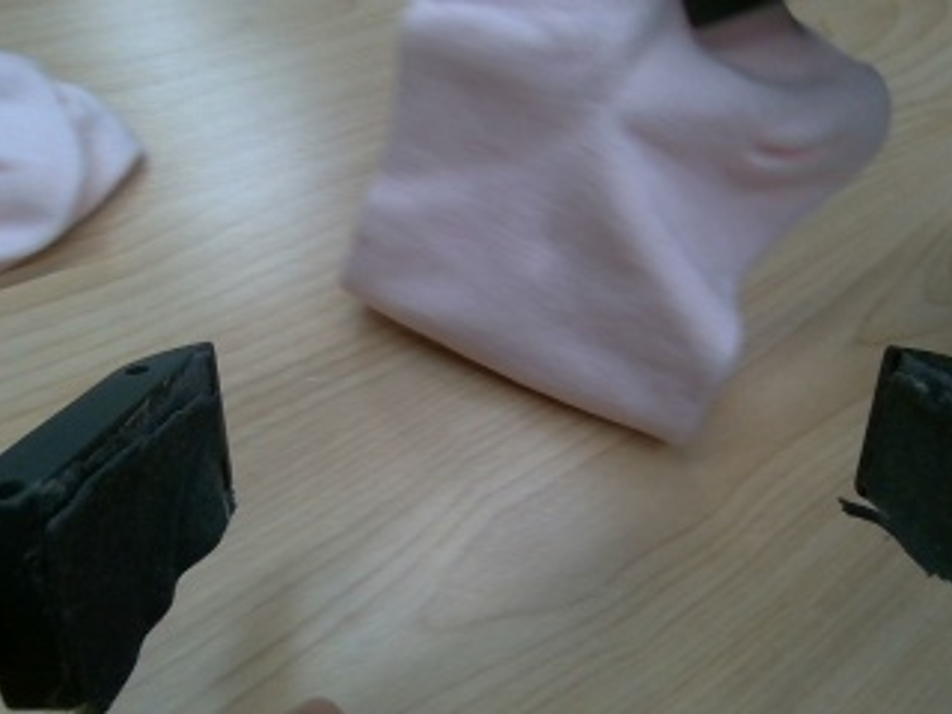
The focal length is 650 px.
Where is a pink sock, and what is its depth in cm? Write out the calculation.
Position in the image: (617, 144)
Endpoints: (399, 68), (764, 251)
Size in the image = sqrt((764 - 399)**2 + (251 - 68)**2) = 408 px
True size ~ 8.0 cm
Depth = focal length * true size / size in the image = 650 * 8.0 / 408 = 12.7 cm
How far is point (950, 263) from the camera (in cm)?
18.6
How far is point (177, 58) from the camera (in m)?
0.22
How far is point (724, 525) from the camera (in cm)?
12.9
